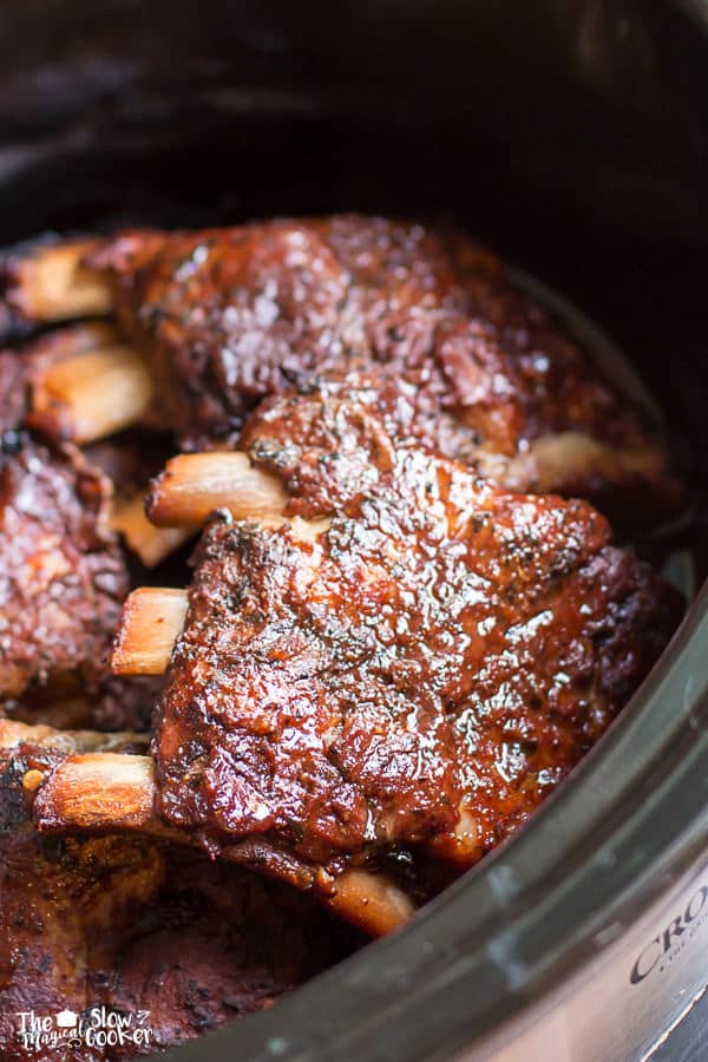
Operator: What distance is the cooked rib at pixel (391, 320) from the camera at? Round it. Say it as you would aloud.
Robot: Thirty-nine centimetres.
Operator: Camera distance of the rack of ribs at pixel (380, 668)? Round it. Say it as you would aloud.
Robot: Thirty-two centimetres.
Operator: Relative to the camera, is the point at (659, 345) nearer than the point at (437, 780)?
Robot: No.
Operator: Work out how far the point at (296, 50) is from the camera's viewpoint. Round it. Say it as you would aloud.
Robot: Forty-four centimetres.
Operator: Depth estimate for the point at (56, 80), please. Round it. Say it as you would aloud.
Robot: Forty-five centimetres.
